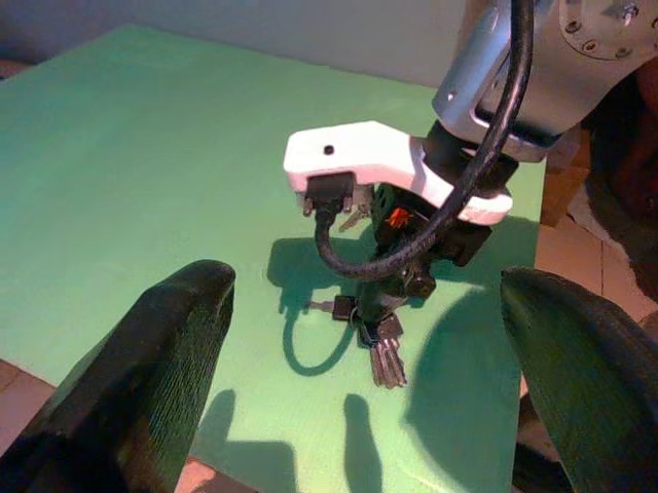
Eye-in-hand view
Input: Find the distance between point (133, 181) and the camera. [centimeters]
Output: 38.8 cm
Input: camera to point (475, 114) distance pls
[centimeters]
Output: 17.8 cm
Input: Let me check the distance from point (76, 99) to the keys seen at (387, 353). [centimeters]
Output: 45.4 cm
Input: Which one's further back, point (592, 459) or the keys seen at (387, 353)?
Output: The keys seen at (387, 353)
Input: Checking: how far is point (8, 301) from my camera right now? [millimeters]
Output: 298 mm
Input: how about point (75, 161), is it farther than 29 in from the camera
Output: No
